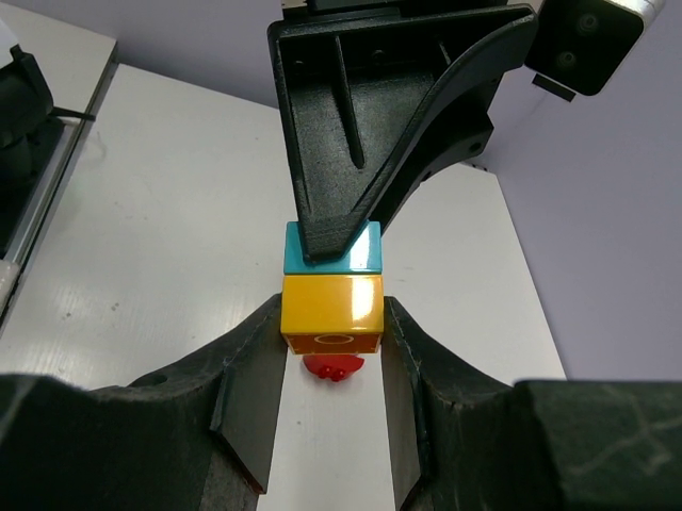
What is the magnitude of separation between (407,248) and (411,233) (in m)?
0.03

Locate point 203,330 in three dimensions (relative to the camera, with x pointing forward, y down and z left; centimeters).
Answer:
(44.6, 8.2, 15.6)

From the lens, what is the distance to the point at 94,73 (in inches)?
22.48

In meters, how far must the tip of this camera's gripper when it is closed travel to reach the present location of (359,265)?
0.02

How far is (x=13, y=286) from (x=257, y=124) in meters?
0.39

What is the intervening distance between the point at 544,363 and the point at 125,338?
0.55 meters

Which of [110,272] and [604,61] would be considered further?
[110,272]

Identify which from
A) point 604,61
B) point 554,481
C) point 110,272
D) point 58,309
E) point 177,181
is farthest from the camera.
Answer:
point 177,181

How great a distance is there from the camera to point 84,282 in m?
0.42

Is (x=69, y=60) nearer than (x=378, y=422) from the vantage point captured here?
No

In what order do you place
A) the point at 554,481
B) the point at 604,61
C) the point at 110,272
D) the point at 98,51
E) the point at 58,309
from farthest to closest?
1. the point at 98,51
2. the point at 110,272
3. the point at 58,309
4. the point at 604,61
5. the point at 554,481

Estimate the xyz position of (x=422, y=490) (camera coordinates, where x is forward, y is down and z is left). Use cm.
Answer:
(7.1, 4.1, -1.3)

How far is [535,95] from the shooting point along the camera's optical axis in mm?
767

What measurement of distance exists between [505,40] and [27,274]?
465 mm

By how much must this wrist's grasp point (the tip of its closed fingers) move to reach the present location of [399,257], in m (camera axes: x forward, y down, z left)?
(0.470, -0.013, -0.078)

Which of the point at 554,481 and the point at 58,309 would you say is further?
the point at 58,309

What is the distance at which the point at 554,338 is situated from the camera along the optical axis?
2.173 feet

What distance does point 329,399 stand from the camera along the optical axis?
459 millimetres

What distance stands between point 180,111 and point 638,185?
66.0 cm

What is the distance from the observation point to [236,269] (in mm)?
502

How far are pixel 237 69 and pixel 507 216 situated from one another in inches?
21.44

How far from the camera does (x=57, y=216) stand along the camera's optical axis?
1.480 feet

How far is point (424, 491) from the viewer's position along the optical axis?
0.07m

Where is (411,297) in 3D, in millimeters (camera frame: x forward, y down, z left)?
(586, 61, -87)

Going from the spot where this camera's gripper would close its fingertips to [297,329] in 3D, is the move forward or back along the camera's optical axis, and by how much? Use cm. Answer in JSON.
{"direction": "back", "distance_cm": 2.5}

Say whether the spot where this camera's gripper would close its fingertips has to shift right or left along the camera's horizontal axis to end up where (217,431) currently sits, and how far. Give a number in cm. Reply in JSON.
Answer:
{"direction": "left", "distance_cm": 1.7}

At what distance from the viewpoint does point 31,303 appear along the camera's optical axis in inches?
15.58
